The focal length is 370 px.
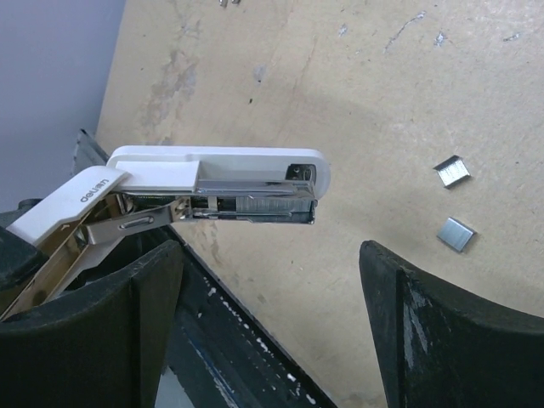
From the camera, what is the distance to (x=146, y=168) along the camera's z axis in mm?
160

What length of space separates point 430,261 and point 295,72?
0.17 m

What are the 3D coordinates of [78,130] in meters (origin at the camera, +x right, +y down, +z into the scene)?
(-0.319, -0.121, 0.608)

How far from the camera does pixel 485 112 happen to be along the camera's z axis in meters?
0.19

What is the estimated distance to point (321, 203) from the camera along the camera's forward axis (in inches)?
10.20

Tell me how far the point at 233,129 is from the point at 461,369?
0.29 metres

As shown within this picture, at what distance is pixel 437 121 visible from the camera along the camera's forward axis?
205 mm

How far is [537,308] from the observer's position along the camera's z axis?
0.17 m

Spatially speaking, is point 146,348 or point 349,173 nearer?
point 146,348

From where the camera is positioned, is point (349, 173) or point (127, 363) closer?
point (127, 363)

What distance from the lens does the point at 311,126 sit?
10.62 inches

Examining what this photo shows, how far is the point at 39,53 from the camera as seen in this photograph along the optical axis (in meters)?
0.53

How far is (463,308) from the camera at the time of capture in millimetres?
79

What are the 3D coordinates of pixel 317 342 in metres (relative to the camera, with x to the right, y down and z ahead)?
(0.032, 0.097, 0.255)

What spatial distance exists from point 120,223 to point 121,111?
411 mm

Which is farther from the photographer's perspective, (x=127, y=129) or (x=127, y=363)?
(x=127, y=129)

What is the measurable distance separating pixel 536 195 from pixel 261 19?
0.25 meters
